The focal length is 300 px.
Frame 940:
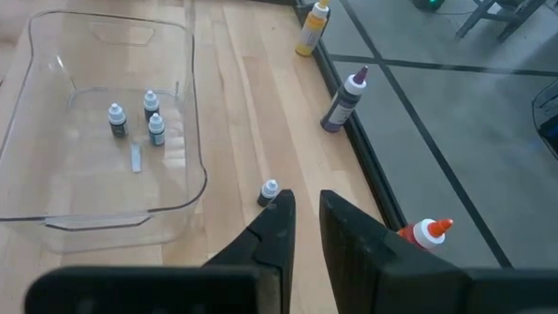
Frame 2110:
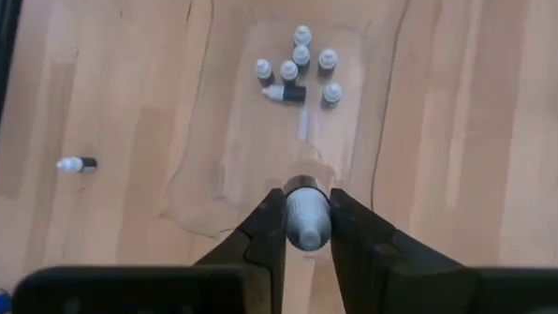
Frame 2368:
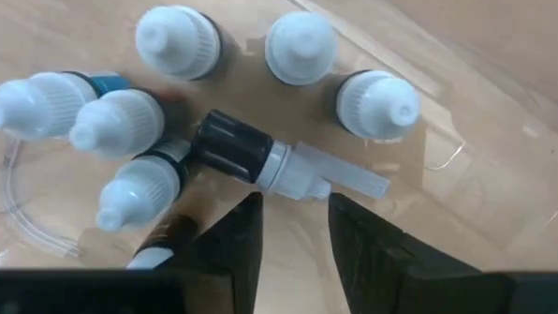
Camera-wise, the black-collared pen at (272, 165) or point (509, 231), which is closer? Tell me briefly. The black-collared pen at (272, 165) sits closer.
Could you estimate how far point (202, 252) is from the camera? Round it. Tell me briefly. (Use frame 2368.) It's roughly 6 cm from the lens.
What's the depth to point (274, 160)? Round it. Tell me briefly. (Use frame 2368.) I'd say 10 cm.
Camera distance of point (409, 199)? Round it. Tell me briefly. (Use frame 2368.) It's roughly 12 cm from the lens.
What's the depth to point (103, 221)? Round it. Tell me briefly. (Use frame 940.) Somewhere near 29 cm.
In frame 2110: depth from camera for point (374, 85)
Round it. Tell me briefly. Somewhere near 35 cm.
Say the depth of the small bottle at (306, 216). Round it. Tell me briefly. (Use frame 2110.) 9 cm from the camera.
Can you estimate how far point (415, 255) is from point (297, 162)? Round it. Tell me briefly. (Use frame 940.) ~38 cm
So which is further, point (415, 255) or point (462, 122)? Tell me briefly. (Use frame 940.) My answer is point (462, 122).
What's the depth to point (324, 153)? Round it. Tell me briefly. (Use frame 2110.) About 35 cm from the camera.
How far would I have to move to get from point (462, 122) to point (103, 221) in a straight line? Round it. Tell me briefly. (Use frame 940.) It's about 236 cm.
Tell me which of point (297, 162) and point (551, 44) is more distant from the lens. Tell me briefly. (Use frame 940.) Probably point (551, 44).
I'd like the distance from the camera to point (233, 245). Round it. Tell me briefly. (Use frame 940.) Close to 6 cm.
